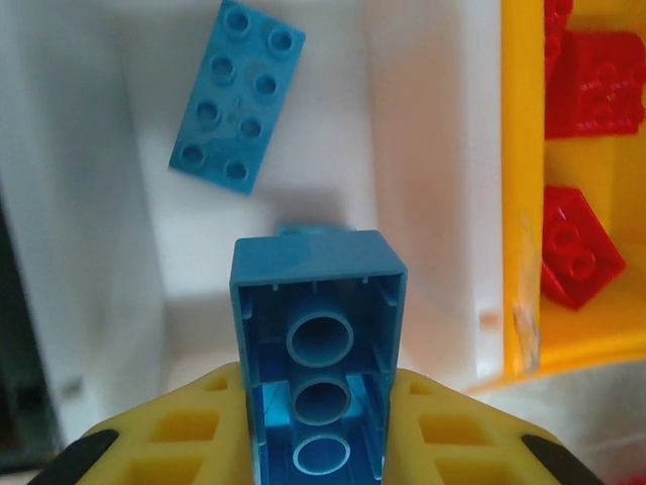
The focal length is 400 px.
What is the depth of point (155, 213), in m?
0.17
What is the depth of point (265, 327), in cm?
8.6
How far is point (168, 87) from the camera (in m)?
0.16
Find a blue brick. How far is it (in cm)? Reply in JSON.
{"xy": [249, 61], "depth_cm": 14.2}
